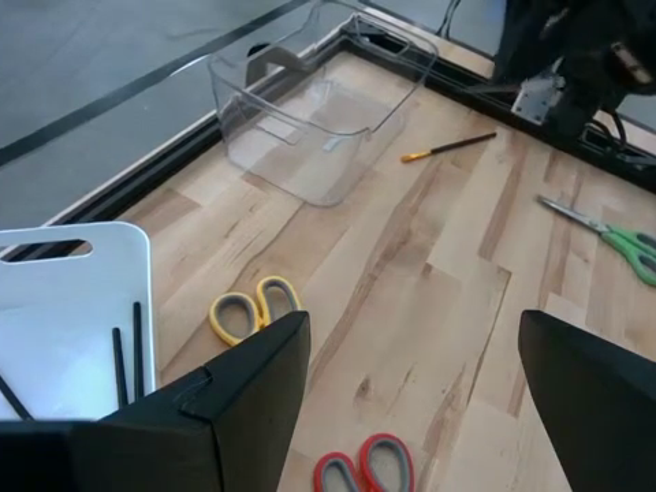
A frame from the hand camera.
how to center the jaws on the red-handled scissors @ <336, 462>? left or right, up or down, how much
Use centimetres. Round it. Count right and up as positive. (-4, -20)
Compared with the jaws, is the yellow scissors @ <267, 309> on the left or the right? left
Sideways move to line up with the white tray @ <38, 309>, please. Use centimetres. Round it. Count right as positive. -27
how far do I still have to push forward to be even with the yellow scissors @ <267, 309>
Use centimetres. Round it. 24
How far should the end effector advance along its axis to be level with the red-handled scissors @ <336, 462> in centimetres? Round it. 15
